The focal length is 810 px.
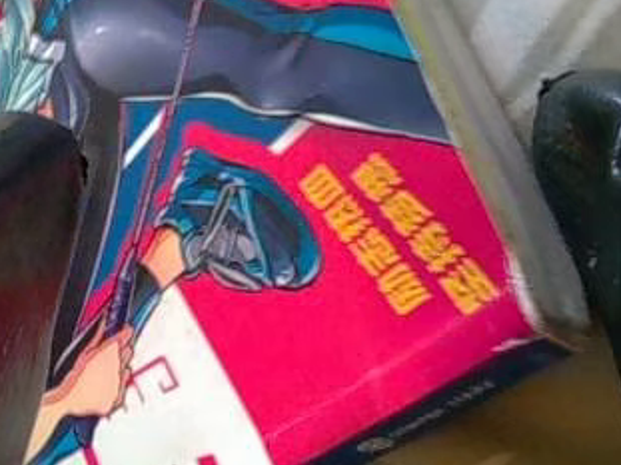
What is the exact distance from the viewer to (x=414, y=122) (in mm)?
105

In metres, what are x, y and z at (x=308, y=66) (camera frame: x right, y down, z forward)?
(0.000, -0.025, 0.121)

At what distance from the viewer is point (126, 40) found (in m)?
0.16

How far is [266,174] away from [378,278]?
1.19 inches

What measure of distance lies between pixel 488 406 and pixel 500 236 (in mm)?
25

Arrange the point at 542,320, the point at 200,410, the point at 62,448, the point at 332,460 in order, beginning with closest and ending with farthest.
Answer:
the point at 542,320, the point at 332,460, the point at 200,410, the point at 62,448

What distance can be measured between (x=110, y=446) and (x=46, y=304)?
0.08 metres

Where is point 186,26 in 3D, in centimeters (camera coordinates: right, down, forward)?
(-2.3, -3.8, 14.6)

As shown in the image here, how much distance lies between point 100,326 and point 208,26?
0.207ft

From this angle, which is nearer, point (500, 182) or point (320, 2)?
point (500, 182)

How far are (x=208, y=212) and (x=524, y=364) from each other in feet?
0.22

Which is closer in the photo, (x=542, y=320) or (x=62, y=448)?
(x=542, y=320)

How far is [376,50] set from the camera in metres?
0.11

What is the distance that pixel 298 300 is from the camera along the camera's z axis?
117mm

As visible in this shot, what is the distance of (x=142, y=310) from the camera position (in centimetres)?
14.9

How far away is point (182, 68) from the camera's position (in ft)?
0.48

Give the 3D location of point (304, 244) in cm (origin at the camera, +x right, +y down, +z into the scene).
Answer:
(-0.1, 0.2, 11.8)

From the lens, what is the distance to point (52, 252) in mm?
85

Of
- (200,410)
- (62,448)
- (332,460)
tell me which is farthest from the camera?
(62,448)

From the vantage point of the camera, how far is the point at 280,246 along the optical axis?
0.12 m

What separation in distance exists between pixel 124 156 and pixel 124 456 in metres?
0.06

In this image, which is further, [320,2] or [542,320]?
[320,2]

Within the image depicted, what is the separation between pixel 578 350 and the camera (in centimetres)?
8.7
